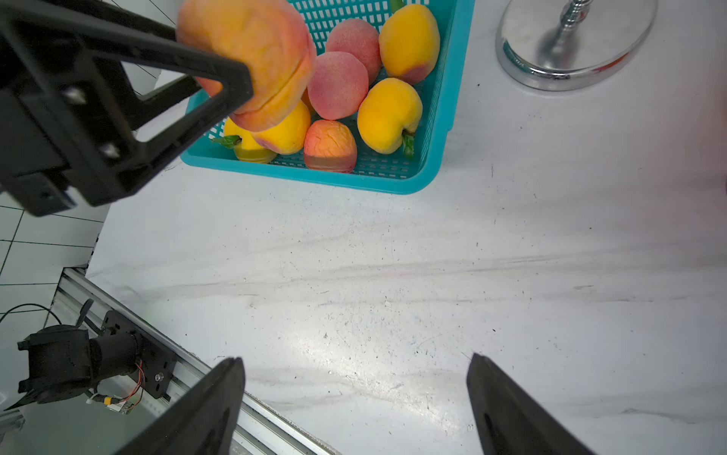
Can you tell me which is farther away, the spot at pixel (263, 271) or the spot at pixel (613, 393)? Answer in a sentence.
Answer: My answer is the spot at pixel (263, 271).
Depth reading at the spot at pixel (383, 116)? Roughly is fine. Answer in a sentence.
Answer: The camera is 0.30 m from the spot at pixel (383, 116).
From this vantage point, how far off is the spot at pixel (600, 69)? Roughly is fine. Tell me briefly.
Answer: Close to 0.28 m.
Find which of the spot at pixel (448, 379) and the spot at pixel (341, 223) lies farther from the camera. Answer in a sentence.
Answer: The spot at pixel (341, 223) lies farther out.
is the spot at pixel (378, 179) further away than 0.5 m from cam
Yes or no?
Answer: No
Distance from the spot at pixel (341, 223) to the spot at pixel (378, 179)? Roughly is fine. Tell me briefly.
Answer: 0.13 m
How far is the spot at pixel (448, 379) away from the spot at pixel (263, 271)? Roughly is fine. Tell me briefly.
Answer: approx 0.29 m
